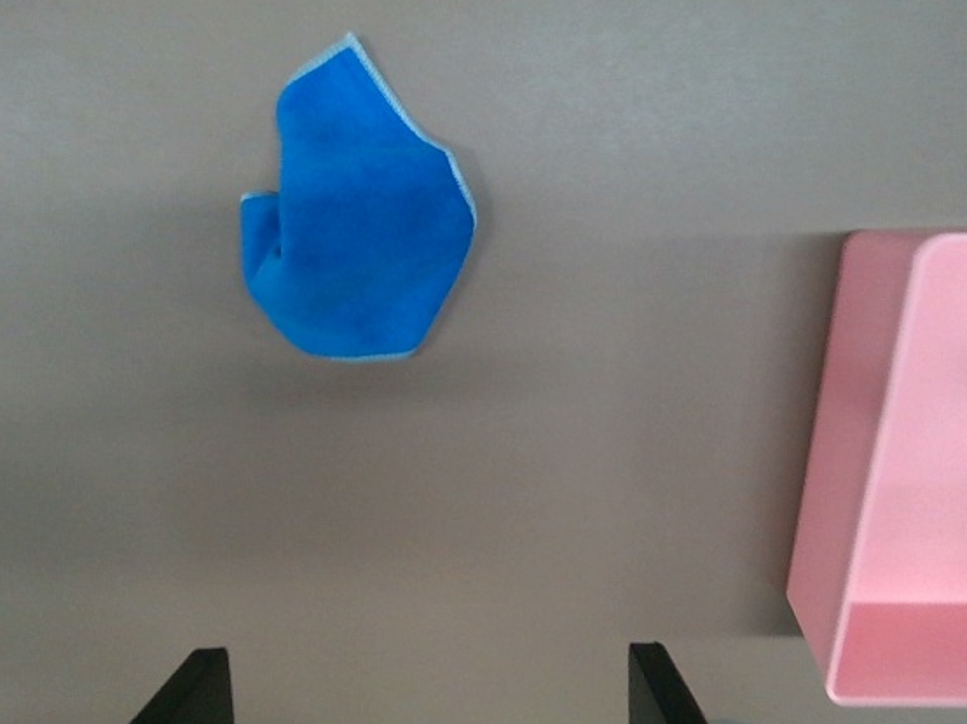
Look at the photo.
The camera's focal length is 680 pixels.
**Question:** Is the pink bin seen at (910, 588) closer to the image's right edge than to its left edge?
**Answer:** yes

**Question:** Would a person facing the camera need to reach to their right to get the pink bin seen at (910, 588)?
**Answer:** no

